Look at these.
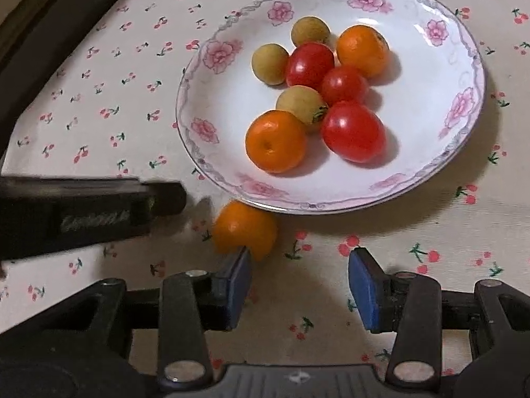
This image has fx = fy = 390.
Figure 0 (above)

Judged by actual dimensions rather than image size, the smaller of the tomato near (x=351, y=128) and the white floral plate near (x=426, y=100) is the tomato.
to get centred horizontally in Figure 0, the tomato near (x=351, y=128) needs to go left.
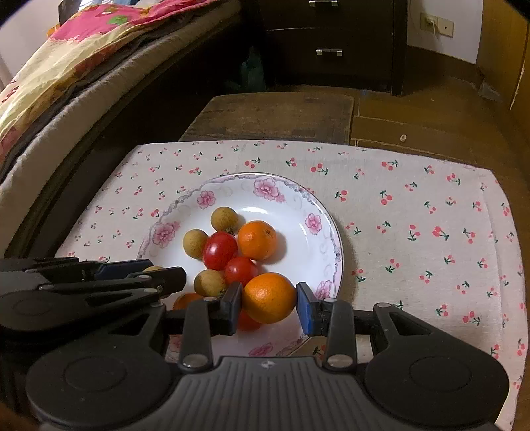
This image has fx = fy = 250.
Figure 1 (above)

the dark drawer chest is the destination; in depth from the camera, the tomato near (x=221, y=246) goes farther
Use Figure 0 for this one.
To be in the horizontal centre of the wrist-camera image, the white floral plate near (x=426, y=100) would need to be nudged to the left.
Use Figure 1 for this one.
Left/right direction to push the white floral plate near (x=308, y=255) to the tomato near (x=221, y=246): left.
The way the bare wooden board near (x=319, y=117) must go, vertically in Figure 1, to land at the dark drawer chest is up.
